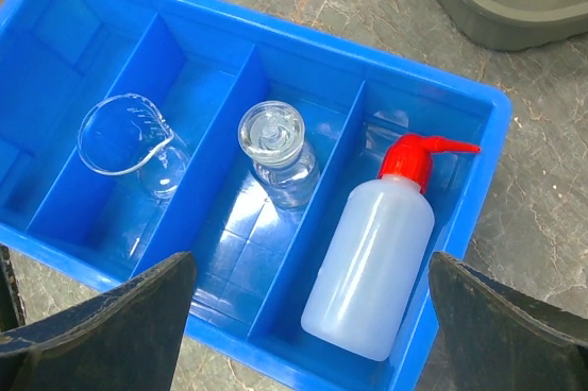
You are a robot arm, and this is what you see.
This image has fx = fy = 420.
compared to the blue tray at pixel (87, 32), the squeeze bottle is more to the right in this shot.
To align with the gripper, the glassware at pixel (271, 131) must be shifted in the image frame to the right.
the on-screen vertical direction for getting the blue tray at pixel (87, 32) to the squeeze bottle is down
The way the glassware must go, vertically in the frame, to land at the blue tray at pixel (87, 32) is up.
Compared with the blue tray at pixel (87, 32), the glassware is, in distance from the camera, closer.
With the squeeze bottle as reference, camera depth of the blue tray at pixel (87, 32): farther.
